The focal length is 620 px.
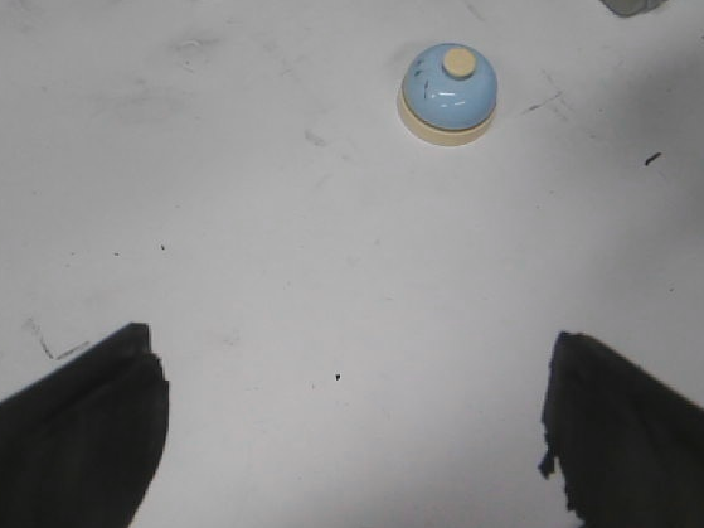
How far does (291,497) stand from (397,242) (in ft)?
0.481

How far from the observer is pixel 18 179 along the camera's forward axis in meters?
0.359

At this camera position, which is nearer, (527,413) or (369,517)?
(369,517)

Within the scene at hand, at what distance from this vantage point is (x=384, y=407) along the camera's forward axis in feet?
1.065

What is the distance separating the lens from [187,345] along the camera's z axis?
330mm

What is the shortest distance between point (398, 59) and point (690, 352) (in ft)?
0.830

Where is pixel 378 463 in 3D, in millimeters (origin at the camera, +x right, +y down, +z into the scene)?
(13, 99, 314)

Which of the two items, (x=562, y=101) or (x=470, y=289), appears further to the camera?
(x=562, y=101)

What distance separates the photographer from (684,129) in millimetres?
407

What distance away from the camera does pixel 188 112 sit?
38.4 centimetres

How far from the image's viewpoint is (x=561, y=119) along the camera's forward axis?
0.403 metres

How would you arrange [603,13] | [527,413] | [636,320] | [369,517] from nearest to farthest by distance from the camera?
[369,517] → [527,413] → [636,320] → [603,13]

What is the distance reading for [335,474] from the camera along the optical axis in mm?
311

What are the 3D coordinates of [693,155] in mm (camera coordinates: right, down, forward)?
(223, -71, 399)

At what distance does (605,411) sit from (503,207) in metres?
0.294

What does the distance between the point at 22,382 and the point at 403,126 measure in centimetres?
25.7

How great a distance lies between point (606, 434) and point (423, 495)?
0.776 ft

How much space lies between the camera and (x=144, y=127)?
37.8cm

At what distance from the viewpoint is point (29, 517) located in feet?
0.241

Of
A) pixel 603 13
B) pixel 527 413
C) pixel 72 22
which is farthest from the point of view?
pixel 603 13

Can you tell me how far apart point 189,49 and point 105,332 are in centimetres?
19.1

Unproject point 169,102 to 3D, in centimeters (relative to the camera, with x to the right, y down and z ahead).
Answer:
(-11.4, -10.1, 38.5)

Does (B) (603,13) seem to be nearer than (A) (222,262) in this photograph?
No
